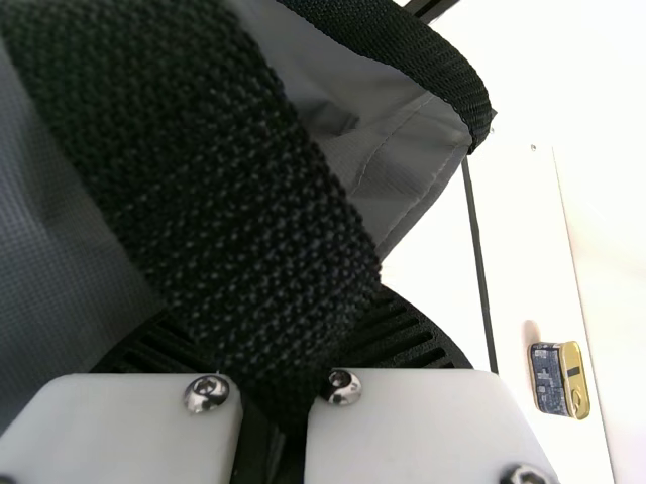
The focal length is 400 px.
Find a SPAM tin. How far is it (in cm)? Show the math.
Location: (562, 379)
Opposite edges: (553, 343), (564, 416)
Span in pixels = √((564 - 553)² + (416 - 343)²) = 74 px
Real span ≈ 9.2 cm
Distance = focal length × real span / span in pixels = 400 × 9.2 / 74 = 49.7 cm
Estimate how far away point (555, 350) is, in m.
0.506
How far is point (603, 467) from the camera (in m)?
0.603
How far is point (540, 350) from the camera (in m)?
0.521
